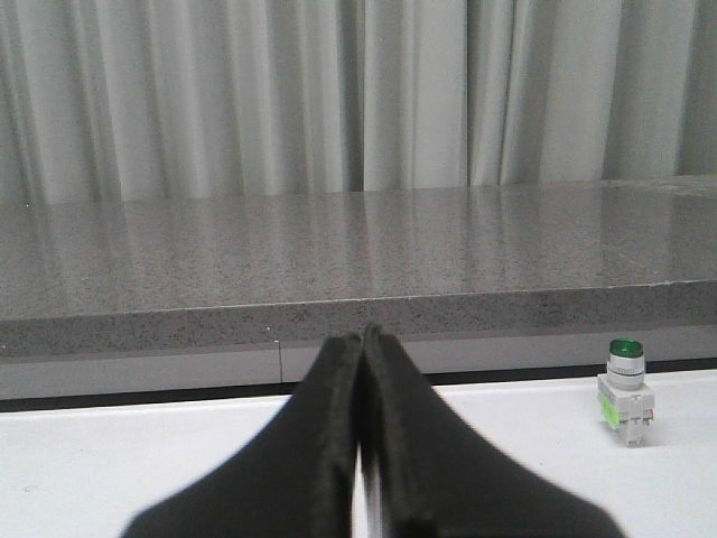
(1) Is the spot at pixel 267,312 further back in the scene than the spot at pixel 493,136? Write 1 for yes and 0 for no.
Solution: 0
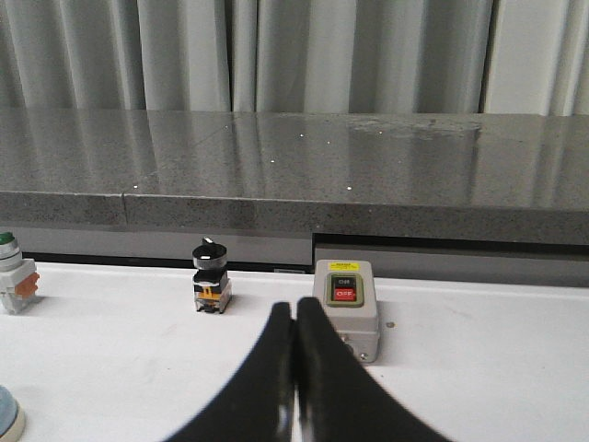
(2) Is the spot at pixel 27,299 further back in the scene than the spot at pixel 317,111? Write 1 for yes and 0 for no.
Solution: 0
